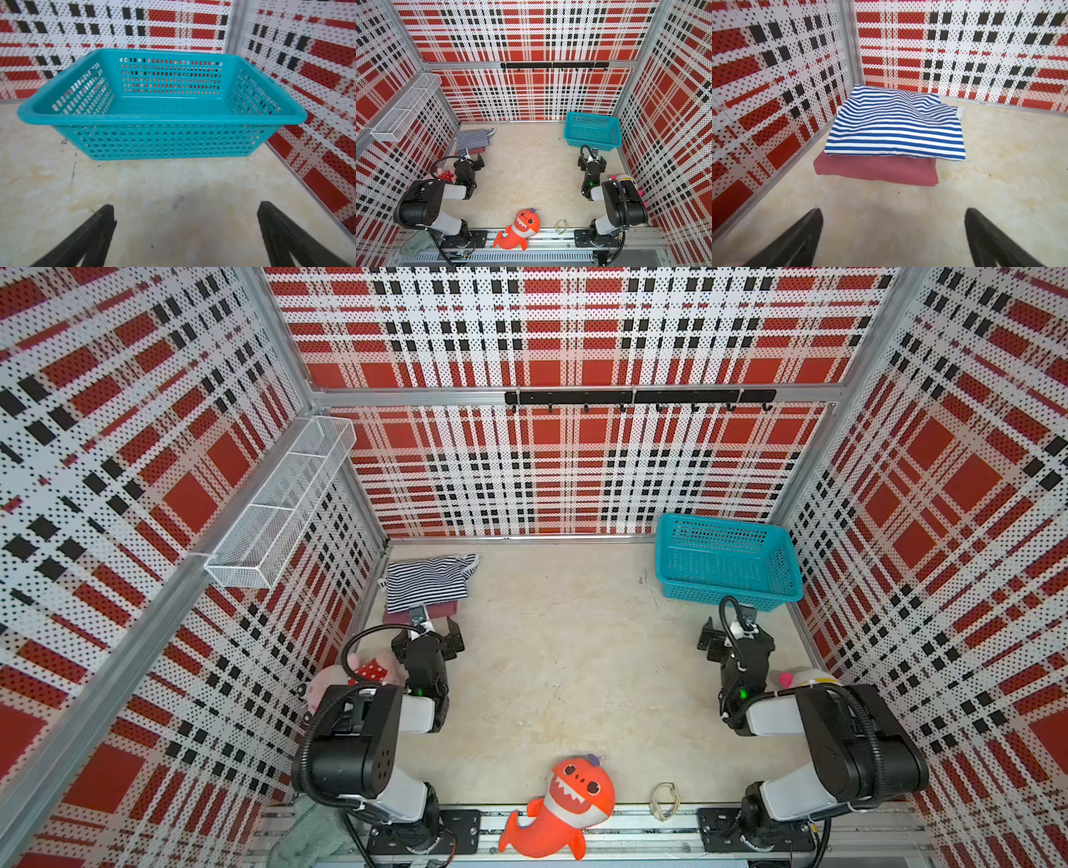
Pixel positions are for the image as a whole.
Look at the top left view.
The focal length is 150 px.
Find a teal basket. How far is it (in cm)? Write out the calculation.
Location: (155, 120)
Edges: (19, 106), (294, 99)
Size in pixels = sqrt((294 - 19)^2 + (106 - 99)^2) = 275 px
Actual size: about 35.3 cm
Distance from the camera = focal length * actual size / size in pixels = 150 * 35.3 / 275 = 19.3 cm
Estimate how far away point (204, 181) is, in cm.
24.0
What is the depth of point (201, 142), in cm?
23.2
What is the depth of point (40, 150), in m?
0.261
